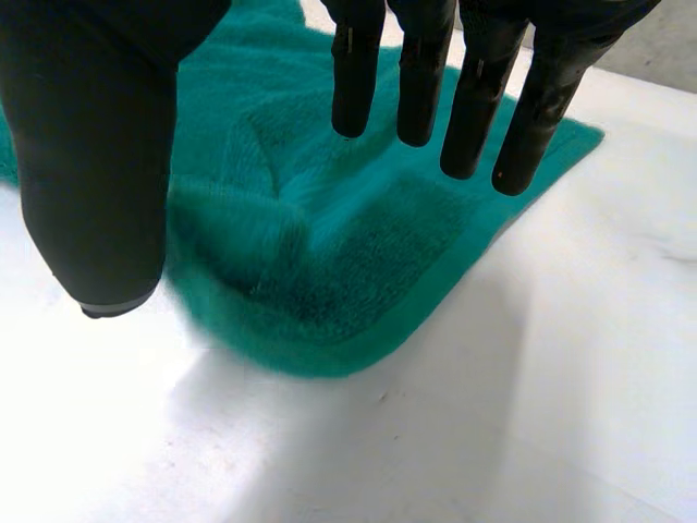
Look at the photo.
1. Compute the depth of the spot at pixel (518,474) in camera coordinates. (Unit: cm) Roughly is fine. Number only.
14
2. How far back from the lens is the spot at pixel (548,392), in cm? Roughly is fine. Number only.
17
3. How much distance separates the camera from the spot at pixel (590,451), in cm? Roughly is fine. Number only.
15
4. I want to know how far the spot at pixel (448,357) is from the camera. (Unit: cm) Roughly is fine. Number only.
17
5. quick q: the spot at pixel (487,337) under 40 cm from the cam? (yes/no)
yes
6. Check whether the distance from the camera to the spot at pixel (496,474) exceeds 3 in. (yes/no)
yes
